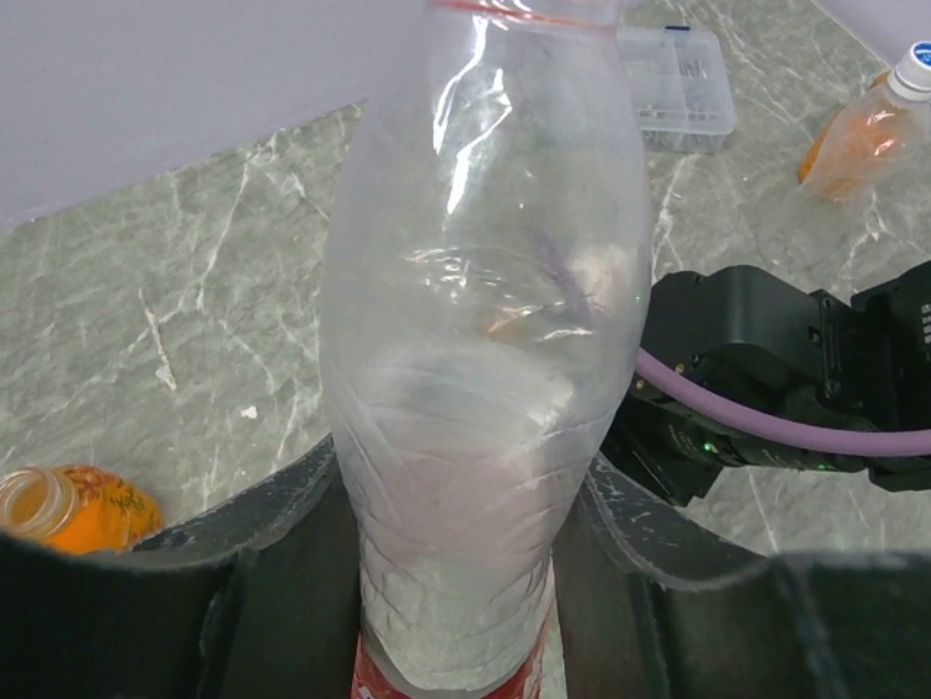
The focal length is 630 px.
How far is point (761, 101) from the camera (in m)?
0.679
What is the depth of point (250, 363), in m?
0.511
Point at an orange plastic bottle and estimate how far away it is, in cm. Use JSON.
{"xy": [69, 508], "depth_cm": 35.8}
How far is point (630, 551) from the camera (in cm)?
7.5
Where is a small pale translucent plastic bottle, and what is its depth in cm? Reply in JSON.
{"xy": [877, 130], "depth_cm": 47.3}
